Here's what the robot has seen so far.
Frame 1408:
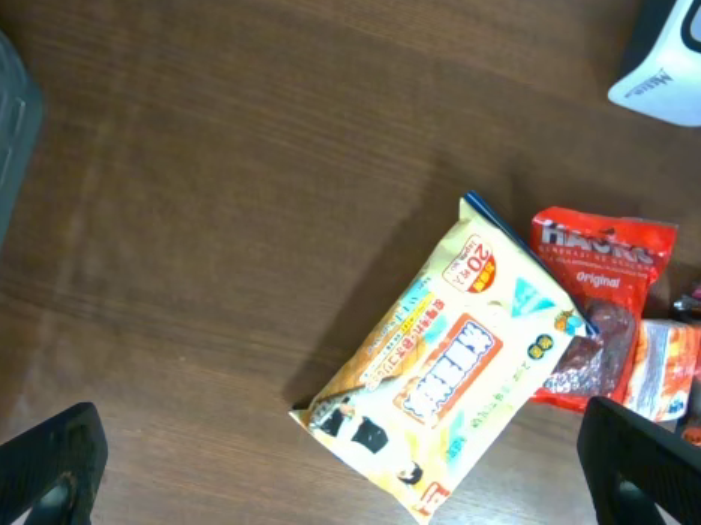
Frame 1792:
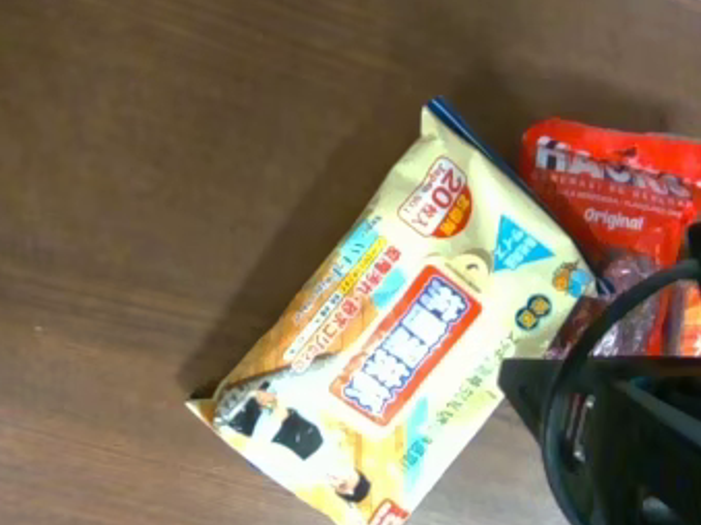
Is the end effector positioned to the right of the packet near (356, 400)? no
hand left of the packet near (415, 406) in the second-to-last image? yes
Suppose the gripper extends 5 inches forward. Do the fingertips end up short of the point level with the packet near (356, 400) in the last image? yes
